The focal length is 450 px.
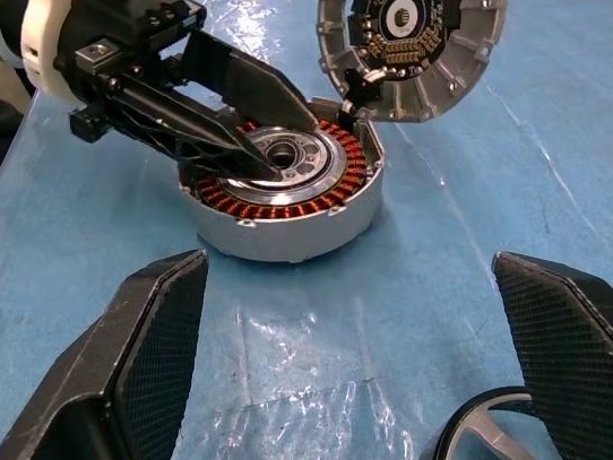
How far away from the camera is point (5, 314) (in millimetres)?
178

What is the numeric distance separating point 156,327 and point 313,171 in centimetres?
12.5

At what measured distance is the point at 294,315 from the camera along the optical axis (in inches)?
6.88

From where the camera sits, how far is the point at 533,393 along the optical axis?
8.9cm

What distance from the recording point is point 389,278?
18.6 cm

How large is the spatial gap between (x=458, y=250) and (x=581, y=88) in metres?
0.168

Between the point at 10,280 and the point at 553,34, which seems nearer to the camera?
the point at 10,280

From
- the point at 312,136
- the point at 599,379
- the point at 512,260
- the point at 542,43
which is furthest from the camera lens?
the point at 542,43

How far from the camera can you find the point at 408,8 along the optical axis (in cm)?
18.4

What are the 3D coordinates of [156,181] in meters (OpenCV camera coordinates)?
(-0.078, -0.025, 0.230)

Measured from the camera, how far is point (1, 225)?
0.701ft

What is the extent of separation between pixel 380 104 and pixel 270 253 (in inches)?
3.48

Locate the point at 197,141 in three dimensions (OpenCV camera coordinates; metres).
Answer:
(-0.042, -0.034, 0.172)

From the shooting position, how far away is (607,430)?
6.7 cm

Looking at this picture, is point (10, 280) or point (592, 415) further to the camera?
point (10, 280)

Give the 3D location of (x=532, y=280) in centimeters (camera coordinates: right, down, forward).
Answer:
(4.4, 1.0, 8.8)

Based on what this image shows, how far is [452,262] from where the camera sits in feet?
0.623

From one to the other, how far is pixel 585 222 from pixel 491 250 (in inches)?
1.94

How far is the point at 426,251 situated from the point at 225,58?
0.407 ft

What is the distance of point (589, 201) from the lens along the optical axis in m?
0.211

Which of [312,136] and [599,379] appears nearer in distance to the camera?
[599,379]

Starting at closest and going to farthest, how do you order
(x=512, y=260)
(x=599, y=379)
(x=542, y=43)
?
(x=599, y=379)
(x=512, y=260)
(x=542, y=43)
